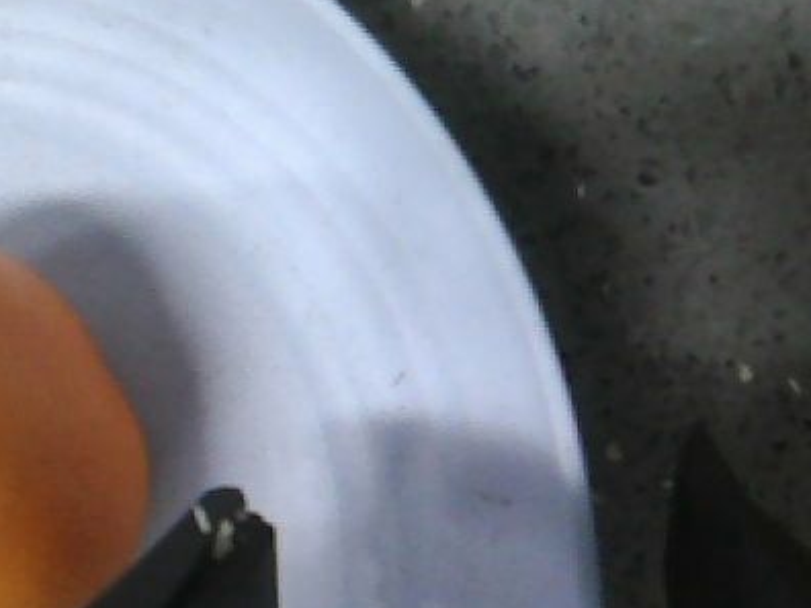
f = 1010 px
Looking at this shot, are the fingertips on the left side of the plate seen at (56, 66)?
no
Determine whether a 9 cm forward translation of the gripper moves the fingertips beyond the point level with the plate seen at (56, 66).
yes
